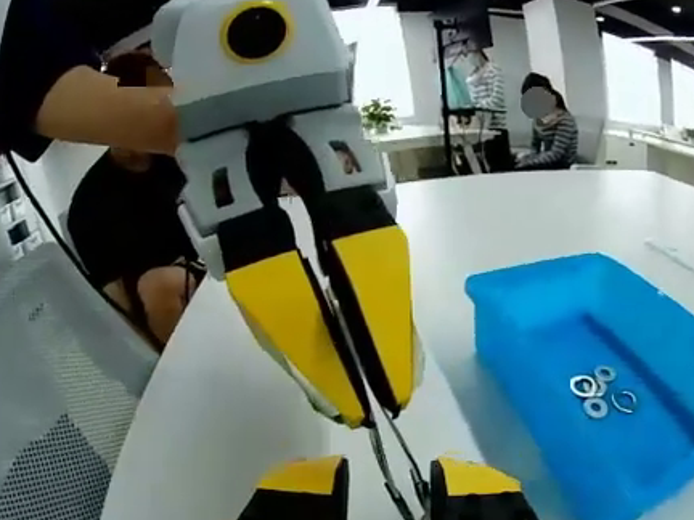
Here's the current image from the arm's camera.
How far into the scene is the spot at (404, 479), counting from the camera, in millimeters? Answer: 136 mm
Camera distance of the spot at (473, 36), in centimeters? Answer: 143.6 cm
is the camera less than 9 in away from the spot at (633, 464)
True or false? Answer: true
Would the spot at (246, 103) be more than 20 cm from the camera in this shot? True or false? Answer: false
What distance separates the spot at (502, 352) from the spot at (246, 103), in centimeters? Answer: 17.4 cm
